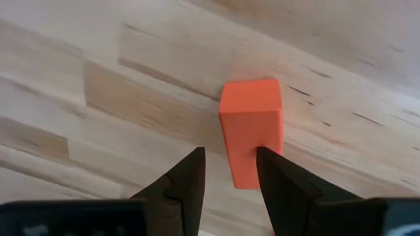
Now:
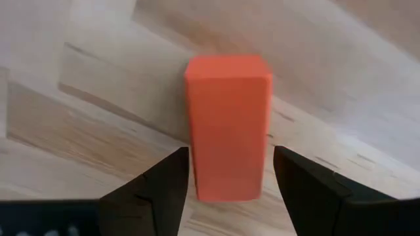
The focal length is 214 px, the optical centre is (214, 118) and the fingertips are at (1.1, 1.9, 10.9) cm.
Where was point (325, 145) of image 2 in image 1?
[367, 102]
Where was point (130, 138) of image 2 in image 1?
[178, 102]
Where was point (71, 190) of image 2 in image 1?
[136, 148]
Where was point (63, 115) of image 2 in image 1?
[124, 85]
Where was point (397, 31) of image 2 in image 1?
out of view
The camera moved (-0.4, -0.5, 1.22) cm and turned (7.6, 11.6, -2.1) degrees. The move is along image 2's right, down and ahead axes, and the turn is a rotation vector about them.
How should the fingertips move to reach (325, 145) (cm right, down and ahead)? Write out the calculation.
In image 1: (367, 102)
Lens distortion: small
Without the rotation = (367, 102) rotated by (-7.6, -11.6, 2.1) degrees = (309, 135)
Disparity in x = 309 - 325 = -16 px
Pixels from centre = 309 - 214 = 95 px
Depth = (focal length * move right - pixels from centre * move ahead) / disparity = (214 * (-0.4) - 95 * 1.22) / (-16) = (-85.6 - 115.9) / (-16) = -201.5 / (-16) = 12.6 cm
Right of the camera = (x - centre x) * depth / focal length = (325 - 214) * 12.6 / 214 = 6.5 cm
Down from the camera = (y - centre y) * depth / focal length = (145 - 118) * 12.6 / 214 = 1.6 cm
Offset = (right, down, depth) - fingertips = (6.5, 1.6, 12.6) - (1.1, 1.9, 10.9) = (5.4, -0.3, 1.7) cm
Between the fingers? no
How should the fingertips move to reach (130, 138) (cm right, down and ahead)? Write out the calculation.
In image 1: (178, 102)
Lens distortion: small
Without the rotation = (178, 102) rotated by (-7.6, -11.6, 2.1) degrees = (131, 128)
Disparity in y = 128 - 138 = -10 px
Pixels from centre = 128 - 118 = 10 px
Depth = (focal length * move down - pixels from centre * move ahead) / disparity = (214 * (-0.5) - 10 * 1.22) / (-10) = (-107 - 12.2) / (-10) = -119.2 / (-10) = 11.9 cm
Right of the camera = (x - centre x) * depth / focal length = (130 - 214) * 11.9 / 214 = -4.7 cm
Down from the camera = (y - centre y) * depth / focal length = (138 - 118) * 11.9 / 214 = 1.1 cm
Offset = (right, down, depth) - fingertips = (-4.7, 1.1, 11.9) - (1.1, 1.9, 10.9) = (-5.8, -0.8, 1.0) cm
Between the fingers? no
